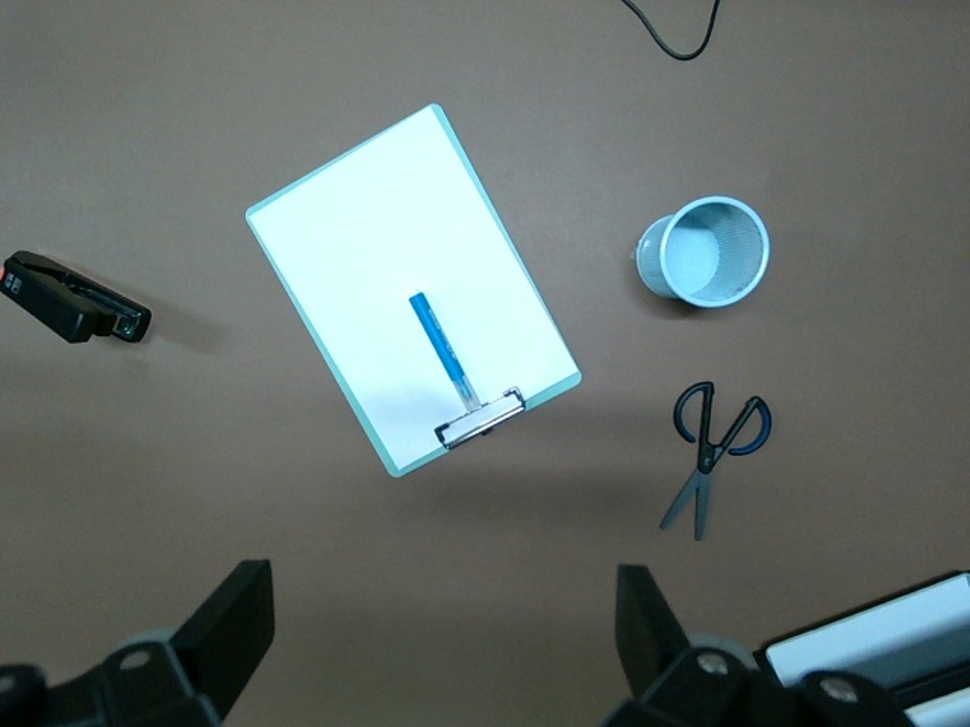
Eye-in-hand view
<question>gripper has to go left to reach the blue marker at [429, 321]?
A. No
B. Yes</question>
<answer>B</answer>
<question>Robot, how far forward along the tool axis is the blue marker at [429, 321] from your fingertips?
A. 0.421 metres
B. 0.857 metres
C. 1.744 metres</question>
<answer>A</answer>
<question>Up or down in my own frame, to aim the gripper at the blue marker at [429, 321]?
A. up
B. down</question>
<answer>A</answer>
